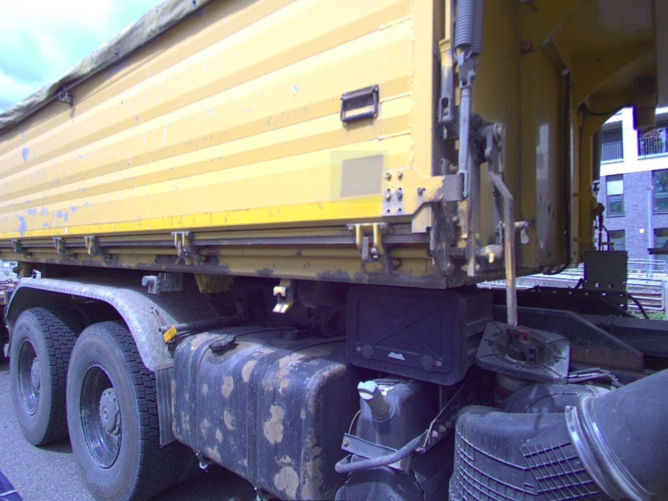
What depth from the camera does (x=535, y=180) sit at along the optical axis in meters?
1.24

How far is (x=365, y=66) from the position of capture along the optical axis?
42.8 inches

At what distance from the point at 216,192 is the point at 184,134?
396 mm

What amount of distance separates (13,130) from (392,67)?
11.2ft

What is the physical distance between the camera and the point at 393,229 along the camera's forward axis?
128cm

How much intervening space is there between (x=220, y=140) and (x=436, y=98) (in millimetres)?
1125

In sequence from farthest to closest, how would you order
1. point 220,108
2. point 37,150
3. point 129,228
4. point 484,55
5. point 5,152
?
point 5,152 → point 37,150 → point 129,228 → point 220,108 → point 484,55

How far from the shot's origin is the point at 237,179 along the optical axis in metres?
1.86

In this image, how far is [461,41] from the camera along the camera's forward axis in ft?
3.44

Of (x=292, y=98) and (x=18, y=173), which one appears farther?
(x=18, y=173)

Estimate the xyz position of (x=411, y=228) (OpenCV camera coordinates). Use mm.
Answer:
(216, -61, 1195)

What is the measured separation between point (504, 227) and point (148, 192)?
136 cm

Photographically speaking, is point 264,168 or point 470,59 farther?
point 264,168

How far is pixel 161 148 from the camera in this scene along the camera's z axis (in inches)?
61.1

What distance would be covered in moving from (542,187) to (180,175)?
1.56m

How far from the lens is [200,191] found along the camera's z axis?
1892mm

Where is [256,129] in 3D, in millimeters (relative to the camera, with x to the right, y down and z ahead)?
(-291, -437, 1524)

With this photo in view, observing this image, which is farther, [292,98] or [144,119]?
[144,119]

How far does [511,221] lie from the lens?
1265 millimetres

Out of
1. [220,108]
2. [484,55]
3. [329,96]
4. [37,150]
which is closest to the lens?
[484,55]

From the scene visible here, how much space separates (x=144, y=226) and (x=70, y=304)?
8.55 feet

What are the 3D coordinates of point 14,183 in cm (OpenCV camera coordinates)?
(-258, -52, 318)

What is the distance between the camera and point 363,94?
4.03 ft
